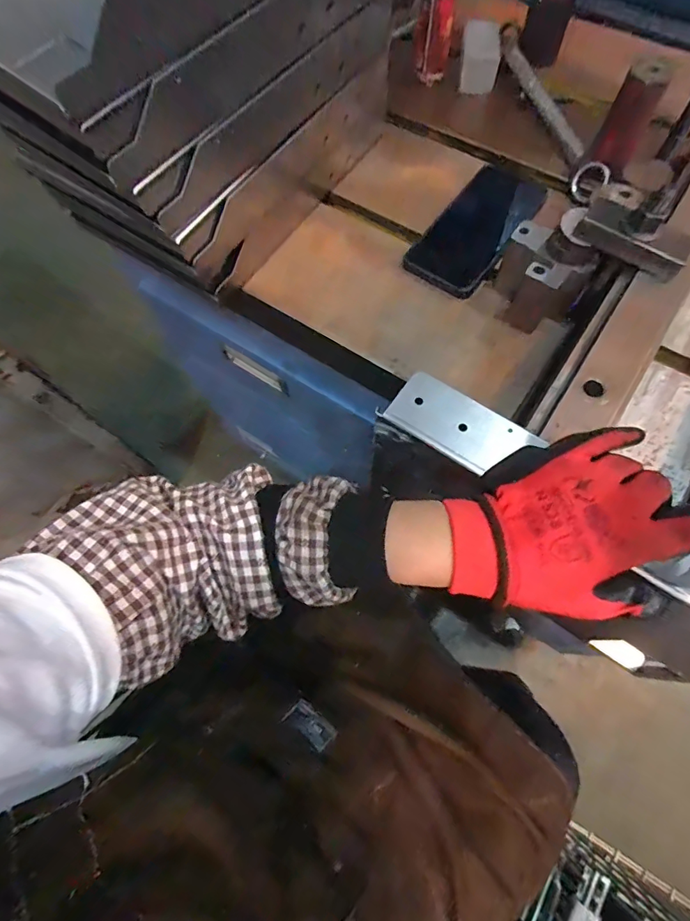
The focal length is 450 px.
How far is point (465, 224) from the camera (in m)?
0.45
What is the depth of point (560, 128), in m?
0.50
